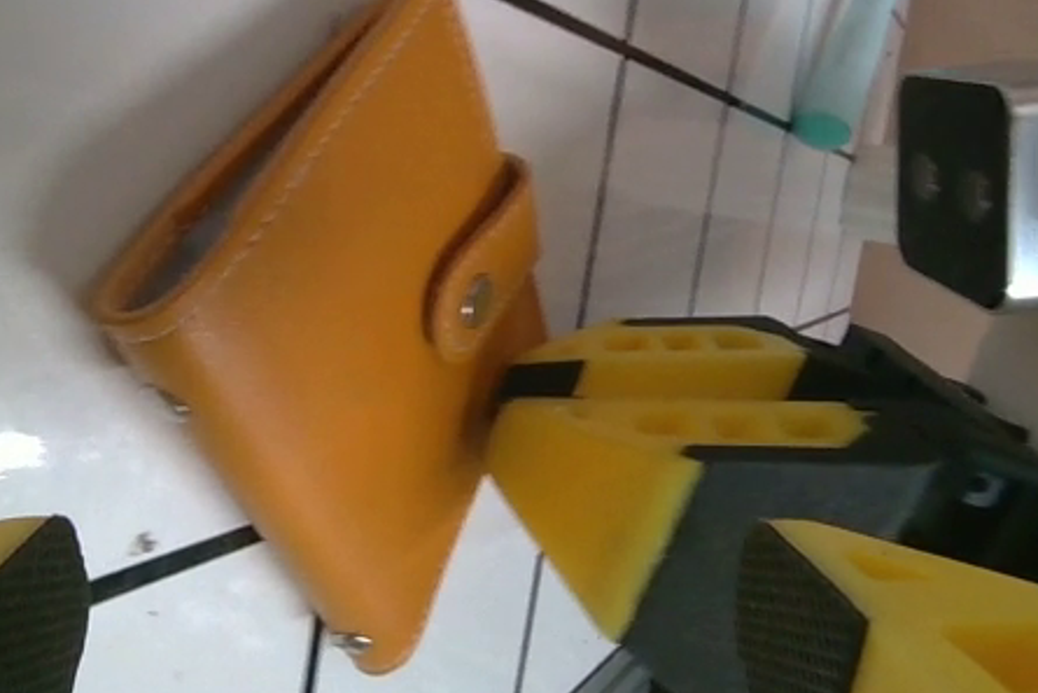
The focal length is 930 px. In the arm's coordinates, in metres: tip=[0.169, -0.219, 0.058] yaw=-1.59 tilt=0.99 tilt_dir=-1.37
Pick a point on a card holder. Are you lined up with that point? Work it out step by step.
Card holder: at (325, 295)
Spot straight below the gripper: (94, 428)
Gap right in the picture ≈ 0.029 m
Gap up in the picture ≈ 0.014 m
Picture right, in the arm's axes = (cos(yaw), sin(yaw)) = (cos(-1.59), sin(-1.59)) = (-0.019, -1.000)
Picture up, in the arm's axes = (-sin(yaw), cos(yaw)) = (1.000, -0.019)
Move = gap right * picture right + gap up * picture up = 0.029 * (-0.019, -1.000) + 0.014 * (1.000, -0.019) = (0.013, -0.029) m
Target = tip + move = (0.169, -0.219) + (0.013, -0.029) = (0.182, -0.248) m
Length of the move = sqrt(0.013^2 + (-0.029)^2) = 0.032 m
Lined up (within 0.02 m)? 0.032 >= 0.02, so no
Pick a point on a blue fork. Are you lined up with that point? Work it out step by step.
Blue fork: at (833, 96)
Spot straight below the gripper: (94, 428)
Gap right in the picture ≈ 0.373 m
Gap up in the picture ≈ 0.002 m
Picture right, in the arm's axes = (cos(yaw), sin(yaw)) = (cos(-1.59), sin(-1.59)) = (-0.019, -1.000)
Picture up, in the arm's axes = (-sin(yaw), cos(yaw)) = (1.000, -0.019)
Move = gap right * picture right + gap up * picture up = 0.373 * (-0.019, -1.000) + 0.002 * (1.000, -0.019) = (-0.005, -0.373) m
Target = tip + move = (0.169, -0.219) + (-0.005, -0.373) = (0.164, -0.592) m
Length of the move = sqrt((-0.005)^2 + (-0.373)^2) = 0.373 m
Lined up (within 0.02 m)? 0.373 >= 0.02, so no
